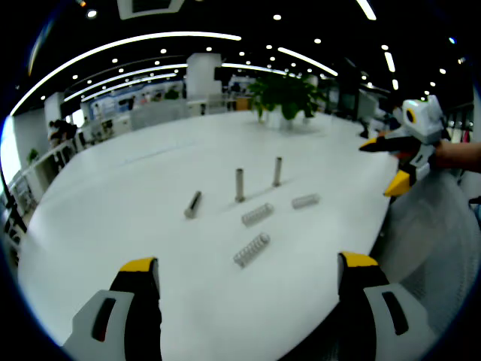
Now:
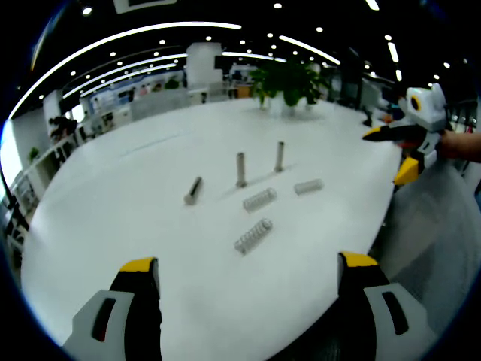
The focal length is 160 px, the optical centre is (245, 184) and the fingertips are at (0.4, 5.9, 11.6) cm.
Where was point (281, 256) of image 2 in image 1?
[279, 269]
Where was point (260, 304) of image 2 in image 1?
[259, 315]
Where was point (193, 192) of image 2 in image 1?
[193, 205]
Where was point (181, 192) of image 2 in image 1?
[181, 206]
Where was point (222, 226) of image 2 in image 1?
[221, 239]
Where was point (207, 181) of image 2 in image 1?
[206, 195]
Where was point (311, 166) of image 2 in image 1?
[308, 180]
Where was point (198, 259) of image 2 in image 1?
[198, 271]
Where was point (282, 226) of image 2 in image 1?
[279, 239]
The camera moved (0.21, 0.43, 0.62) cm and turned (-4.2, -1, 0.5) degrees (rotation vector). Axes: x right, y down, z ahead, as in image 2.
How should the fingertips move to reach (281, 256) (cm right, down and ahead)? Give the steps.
Same point in image 1: (279, 269)
Lens distortion: too large to triangulate
Depth by eye ~ 16.5 cm
Right of the camera ~ 4.1 cm
Down from the camera ~ 8.2 cm
Offset = (right, down, depth) - fingertips = (4.1, 8.2, 16.5) - (0.4, 5.9, 11.6) = (3.7, 2.3, 4.9) cm
Would closing now pinch that exact spot? no
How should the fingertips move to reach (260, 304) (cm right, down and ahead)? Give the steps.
Same point in image 1: (259, 315)
Lens distortion: too large to triangulate
Depth by eye ~ 12.1 cm
Right of the camera ~ 1.4 cm
Down from the camera ~ 11.6 cm
Offset = (right, down, depth) - fingertips = (1.4, 11.6, 12.1) - (0.4, 5.9, 11.6) = (1.0, 5.7, 0.5) cm
Would closing now pinch that exact spot? no
